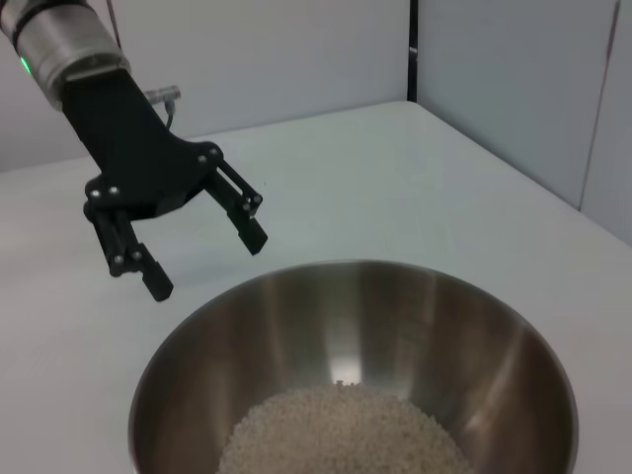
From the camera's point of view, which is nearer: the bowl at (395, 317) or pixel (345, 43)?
the bowl at (395, 317)
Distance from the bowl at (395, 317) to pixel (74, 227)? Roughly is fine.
16 in
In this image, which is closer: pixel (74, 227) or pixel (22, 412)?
pixel (22, 412)
